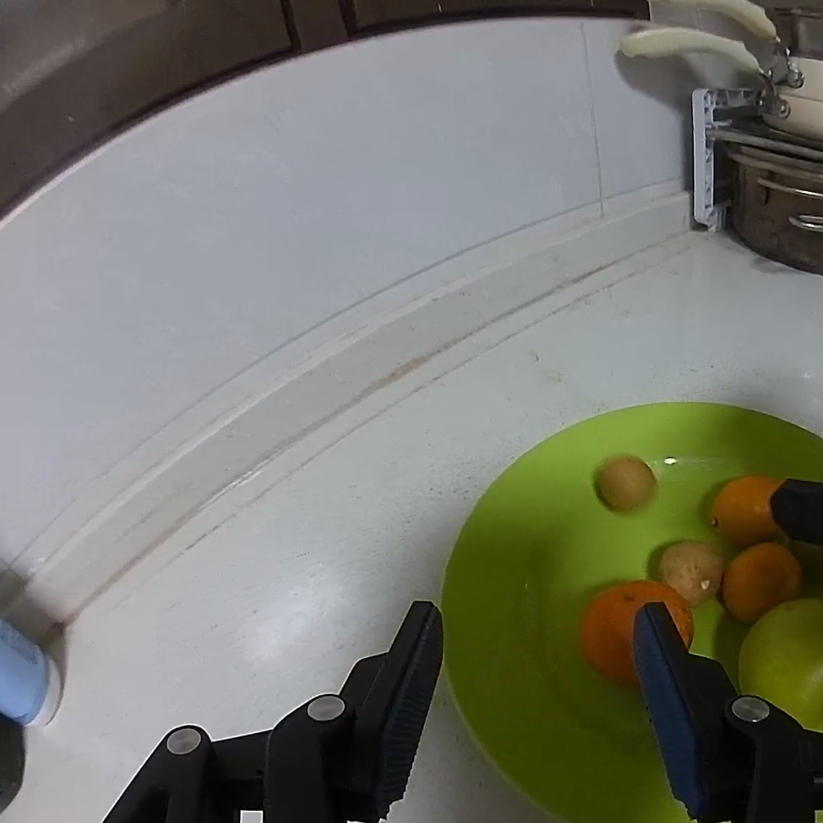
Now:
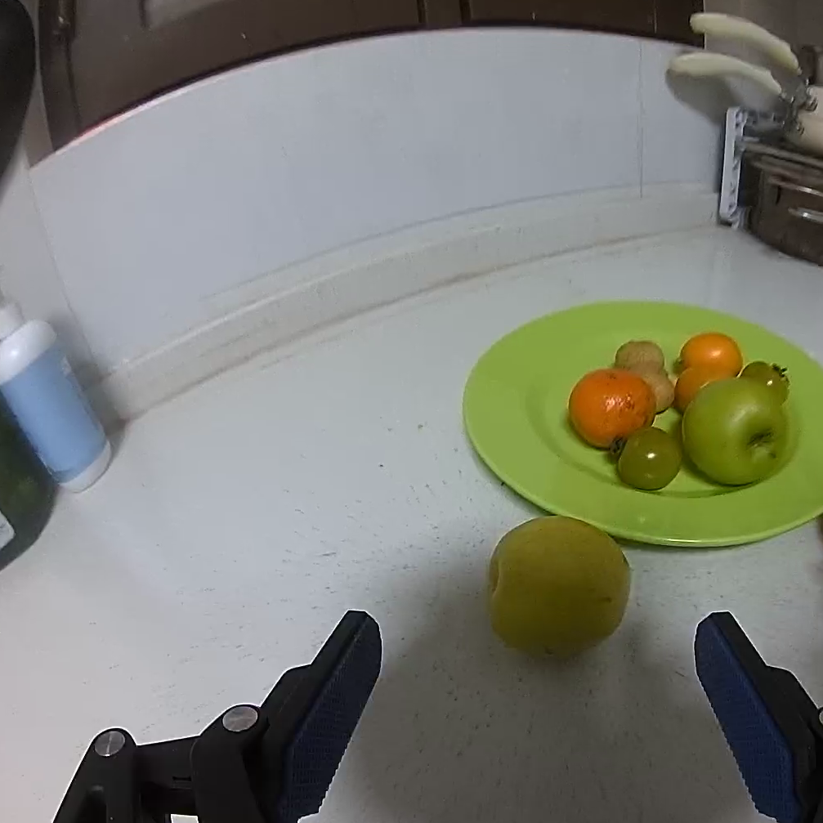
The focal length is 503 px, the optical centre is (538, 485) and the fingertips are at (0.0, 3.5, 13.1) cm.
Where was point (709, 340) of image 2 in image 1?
[747, 490]
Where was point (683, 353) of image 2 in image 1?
[711, 501]
